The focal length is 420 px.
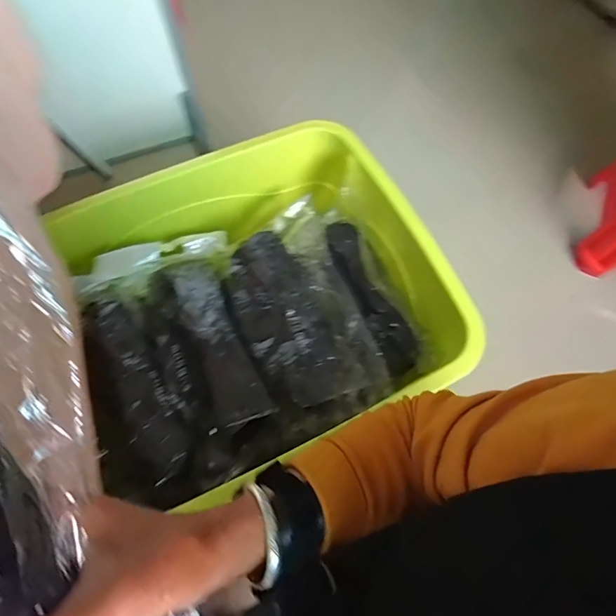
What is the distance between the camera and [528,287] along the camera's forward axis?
1693mm

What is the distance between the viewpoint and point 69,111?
104.8 cm

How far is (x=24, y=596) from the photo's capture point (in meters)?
0.159

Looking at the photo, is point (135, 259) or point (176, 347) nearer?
point (176, 347)

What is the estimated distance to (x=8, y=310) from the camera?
206 millimetres

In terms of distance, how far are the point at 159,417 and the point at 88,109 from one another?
2.882 ft

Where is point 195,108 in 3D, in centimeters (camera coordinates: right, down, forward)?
(-33.7, -59.8, 124.4)

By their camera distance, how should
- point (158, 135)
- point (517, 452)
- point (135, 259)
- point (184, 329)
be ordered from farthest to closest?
point (158, 135), point (135, 259), point (184, 329), point (517, 452)

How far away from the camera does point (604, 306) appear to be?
1.392 meters

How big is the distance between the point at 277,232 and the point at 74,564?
27.04 inches

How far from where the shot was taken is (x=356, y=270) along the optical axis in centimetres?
77.3

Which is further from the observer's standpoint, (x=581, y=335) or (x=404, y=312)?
(x=581, y=335)

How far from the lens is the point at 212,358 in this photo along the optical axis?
0.647 m

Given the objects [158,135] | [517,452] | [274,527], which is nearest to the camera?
[517,452]

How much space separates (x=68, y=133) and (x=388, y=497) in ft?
3.956

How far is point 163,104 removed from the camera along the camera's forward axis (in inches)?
46.01

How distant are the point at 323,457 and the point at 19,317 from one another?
0.205 metres

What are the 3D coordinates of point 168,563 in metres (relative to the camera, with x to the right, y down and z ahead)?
(-0.068, 0.124, 0.202)

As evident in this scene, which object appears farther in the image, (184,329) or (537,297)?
(537,297)

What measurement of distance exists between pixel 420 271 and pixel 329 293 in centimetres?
17.8

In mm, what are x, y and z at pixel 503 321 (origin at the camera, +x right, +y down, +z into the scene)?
(849, 59, 1804)

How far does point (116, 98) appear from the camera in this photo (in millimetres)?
1087

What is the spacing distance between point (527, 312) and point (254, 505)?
175.0cm
